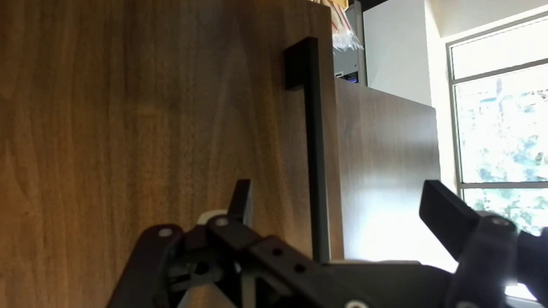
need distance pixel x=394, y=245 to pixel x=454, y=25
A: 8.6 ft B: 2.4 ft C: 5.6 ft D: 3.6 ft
A
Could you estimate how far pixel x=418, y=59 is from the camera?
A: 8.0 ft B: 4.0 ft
A
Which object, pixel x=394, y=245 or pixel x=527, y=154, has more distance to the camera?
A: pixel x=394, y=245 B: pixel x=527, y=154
B
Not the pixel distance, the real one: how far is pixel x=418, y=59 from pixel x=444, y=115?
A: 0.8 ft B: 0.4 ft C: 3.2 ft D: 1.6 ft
D
